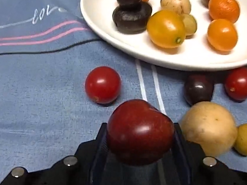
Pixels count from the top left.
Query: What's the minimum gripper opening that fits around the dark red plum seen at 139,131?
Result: My estimate is 3.8 cm.
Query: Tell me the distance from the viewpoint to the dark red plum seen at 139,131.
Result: Roughly 9.3 cm.
